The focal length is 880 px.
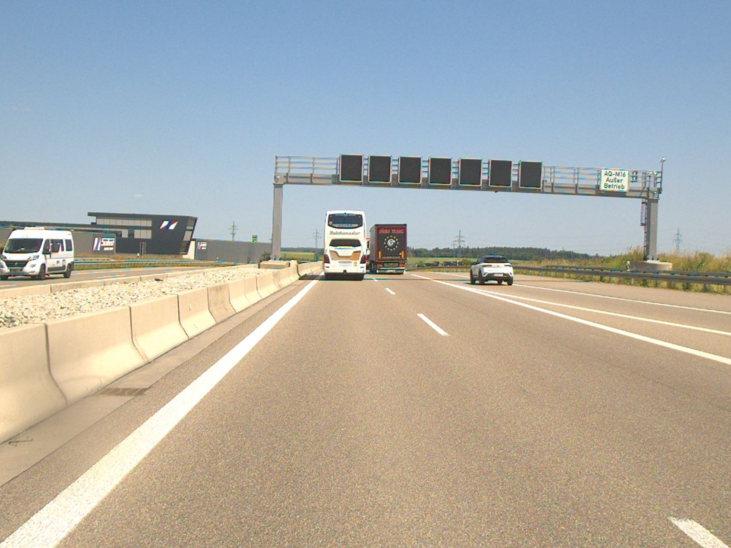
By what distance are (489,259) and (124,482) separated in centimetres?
4118

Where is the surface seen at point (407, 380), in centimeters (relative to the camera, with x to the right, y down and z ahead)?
(52, 123, 1073)

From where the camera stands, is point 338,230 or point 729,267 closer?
point 729,267

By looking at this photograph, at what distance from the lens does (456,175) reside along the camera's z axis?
5473cm

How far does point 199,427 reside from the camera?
7671mm

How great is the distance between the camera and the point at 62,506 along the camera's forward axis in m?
5.29

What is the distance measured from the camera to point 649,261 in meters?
53.2

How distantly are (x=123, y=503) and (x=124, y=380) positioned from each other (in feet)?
17.5

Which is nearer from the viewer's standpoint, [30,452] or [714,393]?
[30,452]

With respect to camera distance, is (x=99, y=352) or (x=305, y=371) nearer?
(x=99, y=352)

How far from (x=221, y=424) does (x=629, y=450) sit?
3498mm

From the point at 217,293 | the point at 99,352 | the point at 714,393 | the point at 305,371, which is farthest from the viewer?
the point at 217,293

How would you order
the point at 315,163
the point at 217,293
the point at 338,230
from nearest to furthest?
the point at 217,293, the point at 338,230, the point at 315,163

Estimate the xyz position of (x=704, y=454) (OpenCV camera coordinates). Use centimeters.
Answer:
(262, 133, 680)

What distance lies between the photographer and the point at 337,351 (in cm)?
1389

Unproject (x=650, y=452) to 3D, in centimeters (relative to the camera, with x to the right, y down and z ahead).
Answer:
(222, 133, 685)

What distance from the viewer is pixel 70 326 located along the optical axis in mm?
9430

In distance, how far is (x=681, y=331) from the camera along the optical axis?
58.5 feet

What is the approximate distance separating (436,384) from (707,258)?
42.5m

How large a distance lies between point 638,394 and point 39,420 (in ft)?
20.2

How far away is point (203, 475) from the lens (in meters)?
5.98

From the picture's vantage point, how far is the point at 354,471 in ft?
20.3

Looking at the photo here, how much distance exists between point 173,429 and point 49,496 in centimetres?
213
